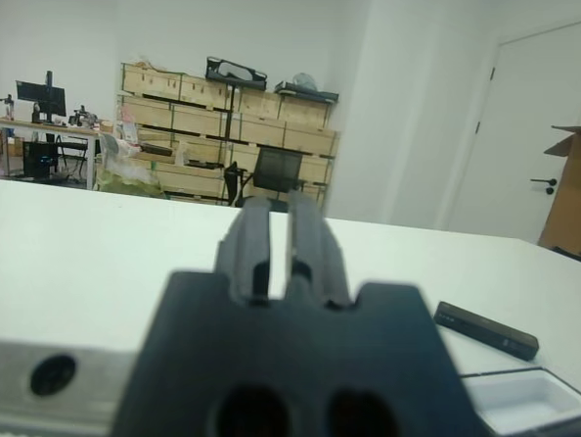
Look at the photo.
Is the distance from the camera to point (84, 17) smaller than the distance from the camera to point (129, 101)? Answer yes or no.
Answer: no
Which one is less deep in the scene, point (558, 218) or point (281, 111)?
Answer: Should be point (558, 218).
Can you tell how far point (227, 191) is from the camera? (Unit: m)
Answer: Roughly 2.77 m from the viewpoint.
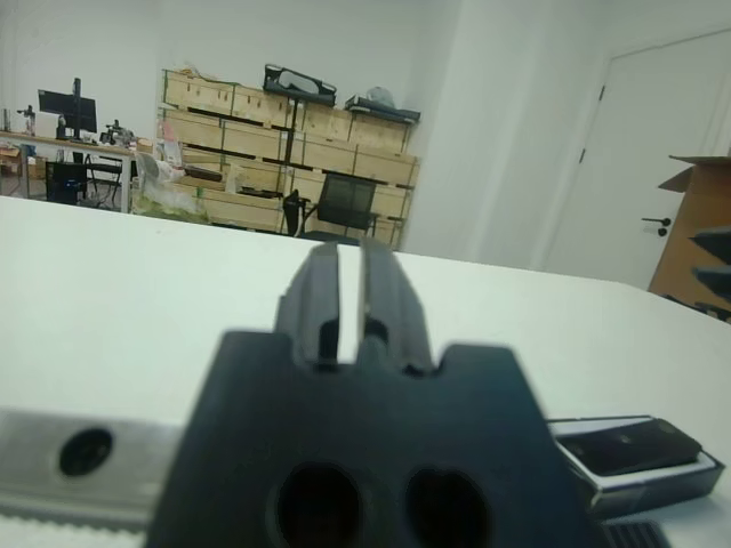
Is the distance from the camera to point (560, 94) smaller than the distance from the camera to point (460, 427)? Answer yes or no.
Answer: no
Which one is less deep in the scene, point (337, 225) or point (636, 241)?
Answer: Should be point (636, 241).
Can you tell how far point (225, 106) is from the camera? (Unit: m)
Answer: Roughly 2.71 m from the viewpoint.
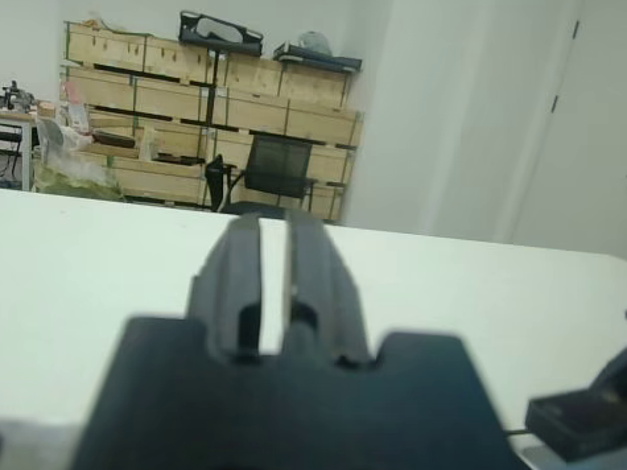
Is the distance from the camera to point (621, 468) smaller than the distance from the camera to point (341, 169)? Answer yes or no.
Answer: yes
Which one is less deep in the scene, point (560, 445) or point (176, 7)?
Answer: Should be point (560, 445).
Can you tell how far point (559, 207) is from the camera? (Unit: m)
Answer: Roughly 2.46 m from the viewpoint.
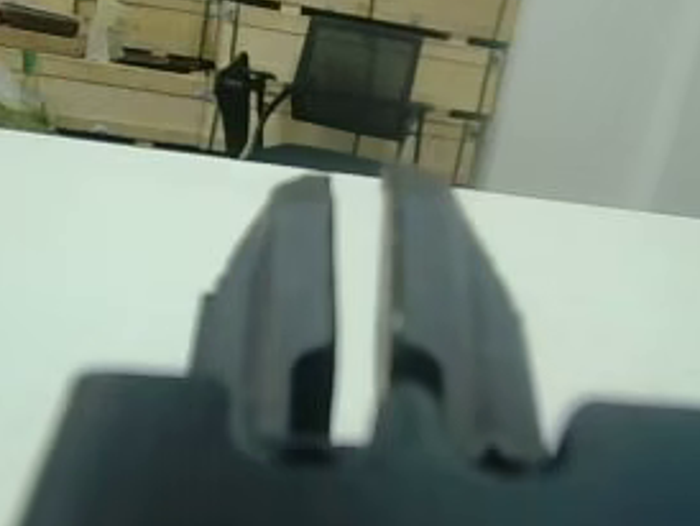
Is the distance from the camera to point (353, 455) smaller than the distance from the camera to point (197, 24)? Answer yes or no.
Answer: yes
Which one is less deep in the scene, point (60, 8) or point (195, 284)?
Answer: Should be point (195, 284).
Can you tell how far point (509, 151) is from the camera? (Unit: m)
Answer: Roughly 2.78 m from the viewpoint.
